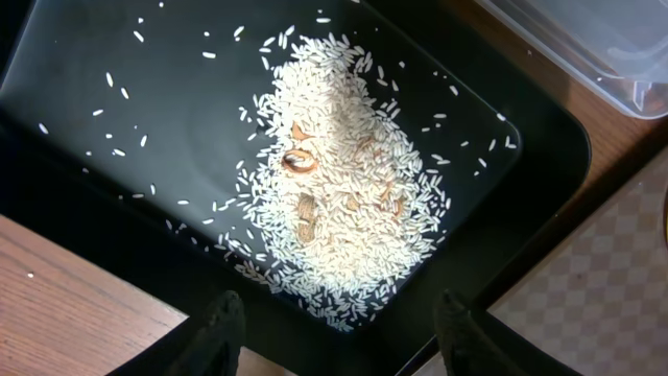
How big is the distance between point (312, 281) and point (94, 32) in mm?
178

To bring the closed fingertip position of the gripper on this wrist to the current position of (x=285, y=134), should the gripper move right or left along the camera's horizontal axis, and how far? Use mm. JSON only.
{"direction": "left", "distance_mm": 27}

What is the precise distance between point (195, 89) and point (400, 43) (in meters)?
0.108

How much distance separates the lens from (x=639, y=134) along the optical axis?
7.41 inches

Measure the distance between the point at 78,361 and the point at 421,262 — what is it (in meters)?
0.248

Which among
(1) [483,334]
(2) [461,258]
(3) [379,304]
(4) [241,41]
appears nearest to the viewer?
(1) [483,334]

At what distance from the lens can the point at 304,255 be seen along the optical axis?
0.205 metres

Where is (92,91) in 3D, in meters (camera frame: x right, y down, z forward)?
(-0.128, -0.051, 0.176)

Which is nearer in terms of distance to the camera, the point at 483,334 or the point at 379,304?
the point at 483,334

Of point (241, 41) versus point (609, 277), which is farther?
point (609, 277)

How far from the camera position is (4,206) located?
15.5 centimetres

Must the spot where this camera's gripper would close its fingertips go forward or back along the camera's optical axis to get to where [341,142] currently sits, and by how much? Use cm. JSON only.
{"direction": "forward", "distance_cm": 8.7}

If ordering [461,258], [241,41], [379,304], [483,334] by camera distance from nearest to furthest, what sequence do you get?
1. [483,334]
2. [241,41]
3. [461,258]
4. [379,304]

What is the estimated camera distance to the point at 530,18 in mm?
164

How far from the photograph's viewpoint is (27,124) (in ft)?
0.595

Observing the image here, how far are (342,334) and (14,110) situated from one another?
0.229 meters

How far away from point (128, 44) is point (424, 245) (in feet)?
0.638

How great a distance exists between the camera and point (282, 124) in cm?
18.1

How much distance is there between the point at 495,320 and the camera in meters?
0.072

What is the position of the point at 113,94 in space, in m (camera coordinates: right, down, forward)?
(-0.118, -0.050, 0.177)

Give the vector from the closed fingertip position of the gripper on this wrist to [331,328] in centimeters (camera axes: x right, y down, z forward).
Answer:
(-0.3, 5.9, 12.9)

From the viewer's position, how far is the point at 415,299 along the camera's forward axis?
207 mm

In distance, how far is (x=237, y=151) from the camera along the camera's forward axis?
7.33 inches

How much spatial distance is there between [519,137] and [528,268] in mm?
82

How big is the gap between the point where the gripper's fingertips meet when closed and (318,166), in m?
0.102

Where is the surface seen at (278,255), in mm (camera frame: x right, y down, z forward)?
(-36, 40, 206)

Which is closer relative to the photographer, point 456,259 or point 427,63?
point 427,63
